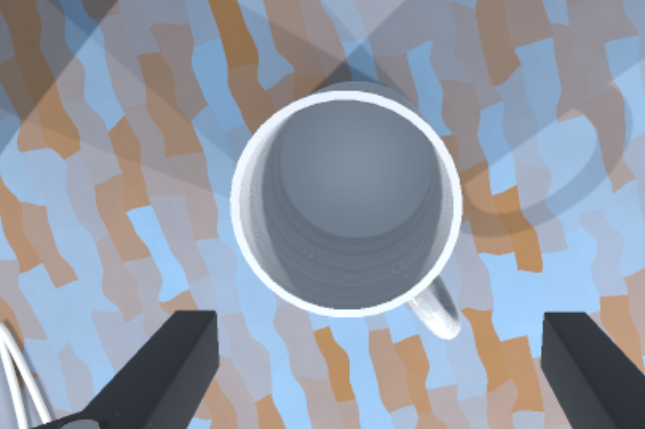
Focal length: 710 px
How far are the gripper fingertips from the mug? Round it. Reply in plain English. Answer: The gap is 22 cm.
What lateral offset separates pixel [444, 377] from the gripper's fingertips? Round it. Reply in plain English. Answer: Probably 4 cm right.
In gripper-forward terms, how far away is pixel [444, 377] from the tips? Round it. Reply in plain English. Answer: Around 22 cm forward.
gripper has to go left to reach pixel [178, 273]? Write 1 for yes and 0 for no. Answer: 1
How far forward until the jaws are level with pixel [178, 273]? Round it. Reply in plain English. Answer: Around 22 cm forward.
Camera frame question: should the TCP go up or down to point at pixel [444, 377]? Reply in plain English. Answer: Down from the camera's view.
